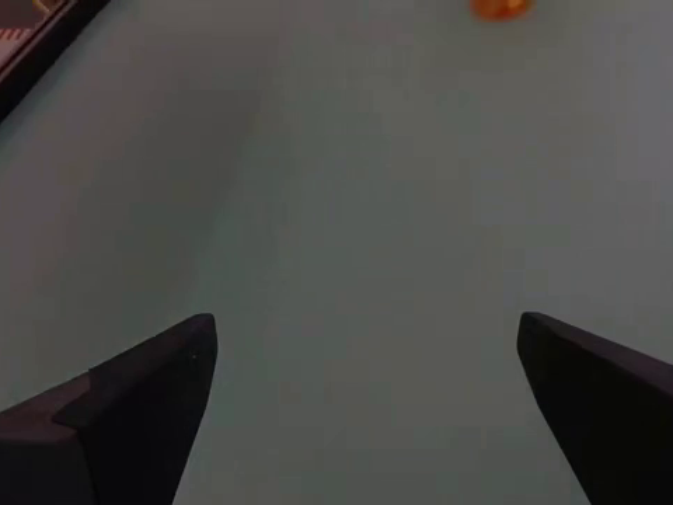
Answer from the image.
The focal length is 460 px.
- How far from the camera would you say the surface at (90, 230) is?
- 10.1 in.
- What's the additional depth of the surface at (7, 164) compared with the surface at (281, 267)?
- 3.4 in.
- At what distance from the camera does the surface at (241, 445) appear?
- 7.0 in.
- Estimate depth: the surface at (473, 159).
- 9.2 in.
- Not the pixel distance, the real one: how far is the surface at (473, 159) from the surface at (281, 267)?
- 4.4 in.
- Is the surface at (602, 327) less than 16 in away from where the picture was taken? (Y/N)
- Y.
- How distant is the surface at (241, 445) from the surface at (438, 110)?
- 7.9 in.
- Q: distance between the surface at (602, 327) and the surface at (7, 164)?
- 14.4 in.
